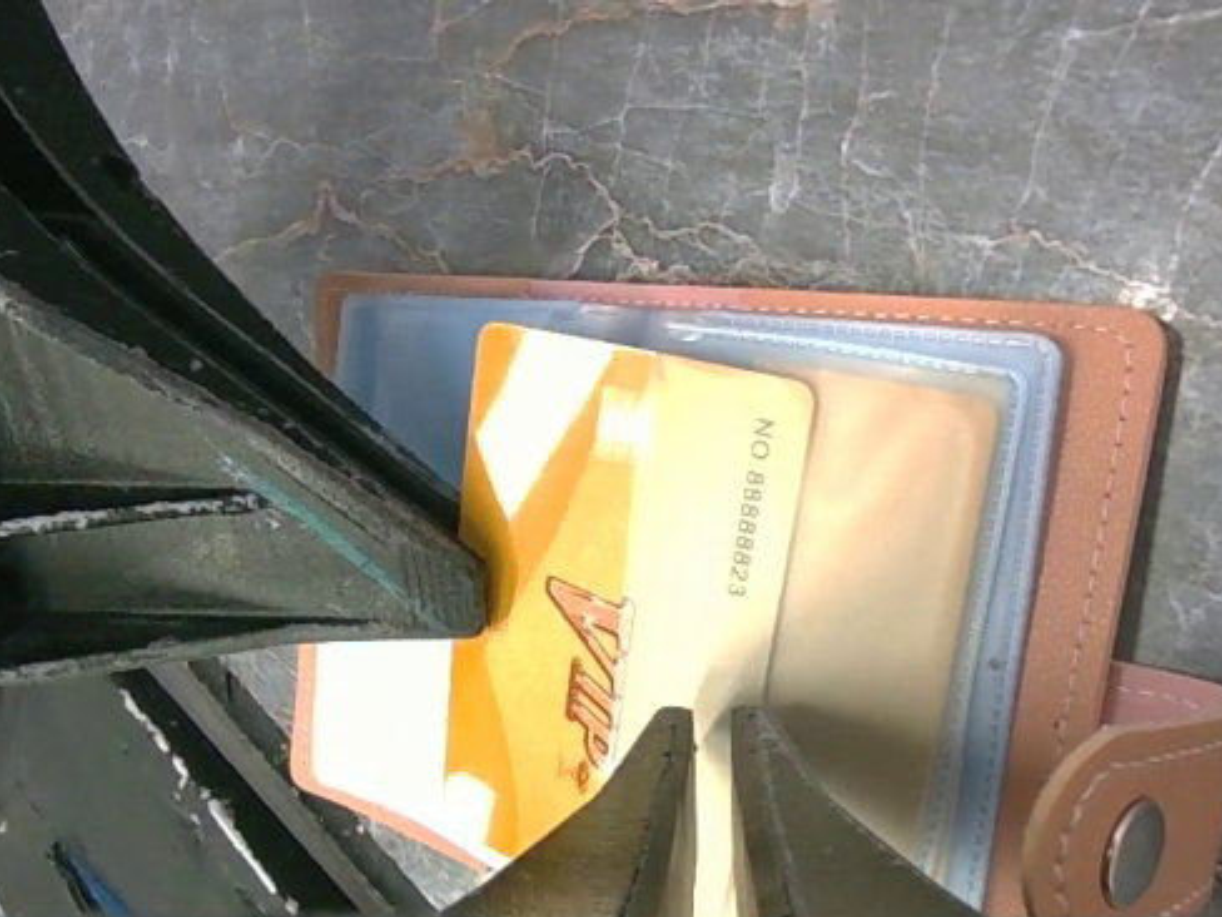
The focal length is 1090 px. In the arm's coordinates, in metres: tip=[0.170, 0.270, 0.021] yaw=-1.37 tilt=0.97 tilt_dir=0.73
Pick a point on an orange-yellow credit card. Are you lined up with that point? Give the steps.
Orange-yellow credit card: pixel (637, 449)
Going straight down, the gripper lands at: (770, 714)
Gap right in the image ≈ -0.012 m
Gap up in the image ≈ 0.039 m
Image right, in the arm's axes = (cos(yaw), sin(yaw)) = (cos(-1.37), sin(-1.37)) = (0.199, -0.980)
Image up, in the arm's axes = (-sin(yaw), cos(yaw)) = (0.980, 0.199)
Move = gap right × image right + gap up × image up = -0.012 × (0.199, -0.980) + 0.039 × (0.980, 0.199) = (0.036, 0.020) m
New position = tip + move = (0.170, 0.270) + (0.036, 0.020) = (0.206, 0.290) m
Distance to move = √(0.036² + 0.020²) = 0.041 m
Lined up (within 0.02 m)? 0.041 ≥ 0.02, so no
